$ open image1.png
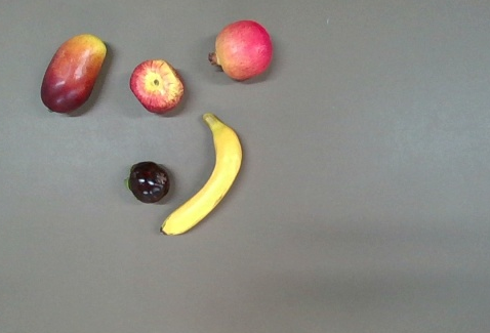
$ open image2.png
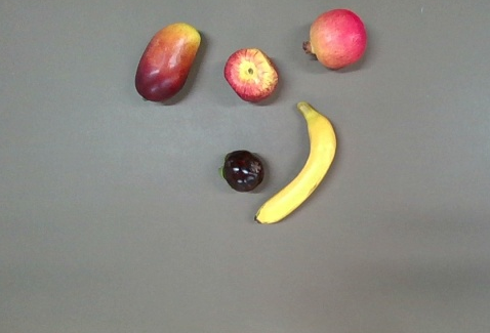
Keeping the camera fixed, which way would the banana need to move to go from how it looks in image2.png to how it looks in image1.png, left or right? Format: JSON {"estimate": "left"}
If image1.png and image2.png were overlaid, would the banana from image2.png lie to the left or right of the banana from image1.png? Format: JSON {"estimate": "right"}
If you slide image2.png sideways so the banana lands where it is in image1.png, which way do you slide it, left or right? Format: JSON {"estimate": "left"}
